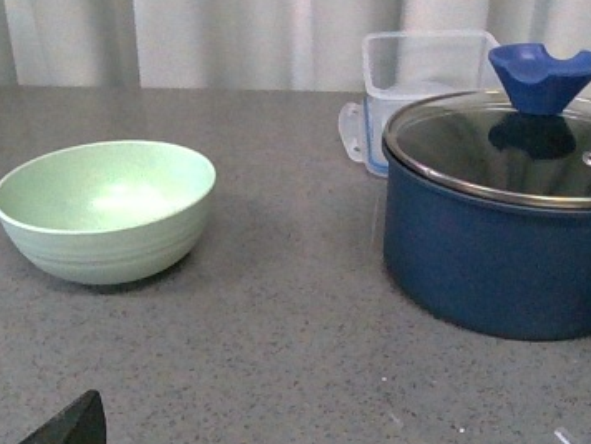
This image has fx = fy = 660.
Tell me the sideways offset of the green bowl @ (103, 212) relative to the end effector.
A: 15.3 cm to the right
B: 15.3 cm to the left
B: 15.3 cm to the left
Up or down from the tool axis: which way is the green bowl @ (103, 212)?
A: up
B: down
B: down
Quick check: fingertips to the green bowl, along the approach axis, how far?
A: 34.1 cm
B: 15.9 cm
A: 34.1 cm
